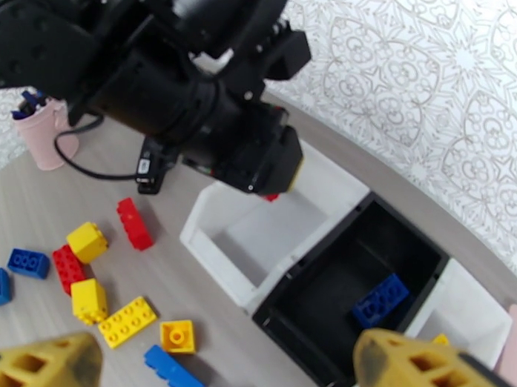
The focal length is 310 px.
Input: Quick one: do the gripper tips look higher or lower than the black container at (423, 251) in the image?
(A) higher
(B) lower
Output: (B)
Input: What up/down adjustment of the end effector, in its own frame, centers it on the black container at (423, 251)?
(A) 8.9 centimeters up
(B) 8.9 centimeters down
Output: (B)
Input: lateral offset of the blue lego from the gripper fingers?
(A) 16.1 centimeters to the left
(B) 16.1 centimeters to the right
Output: (B)
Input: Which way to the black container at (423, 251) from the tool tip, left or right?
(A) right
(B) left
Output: (A)
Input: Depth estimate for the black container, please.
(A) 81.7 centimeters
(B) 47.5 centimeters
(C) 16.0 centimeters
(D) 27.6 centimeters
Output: (D)
